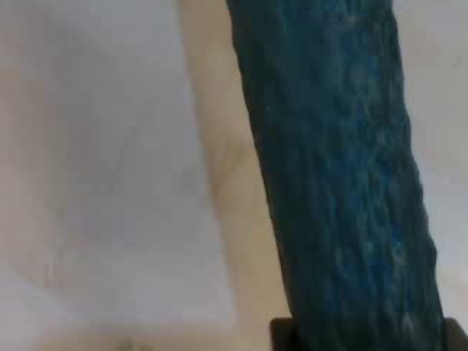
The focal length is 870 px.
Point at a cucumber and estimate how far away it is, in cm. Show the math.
Location: (336, 160)
Endpoints: (268, 199), (418, 170)
Apparent span = √((418 − 268)² + (199 − 170)²) = 153 px
Actual span ≈ 2.8 cm
Distance from the camera = focal length × actual span / apparent span = 870 × 2.8 / 153 = 15.9 cm
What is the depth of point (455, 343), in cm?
16.2
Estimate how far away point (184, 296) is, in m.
0.257
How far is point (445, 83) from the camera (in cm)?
26.1
